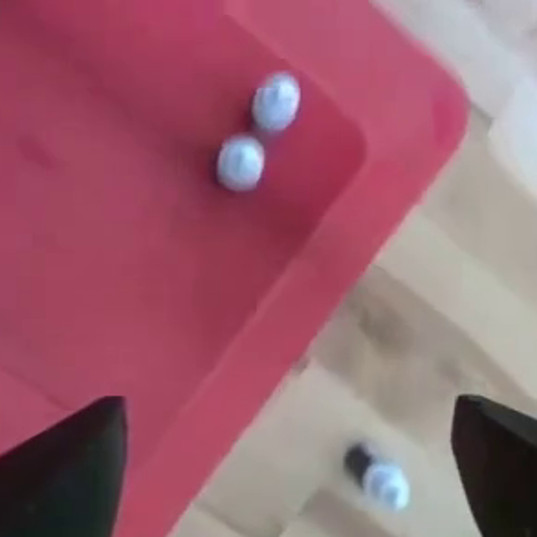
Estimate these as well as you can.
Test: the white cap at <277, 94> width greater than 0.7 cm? yep
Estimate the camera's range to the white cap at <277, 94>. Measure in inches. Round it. ~9 in
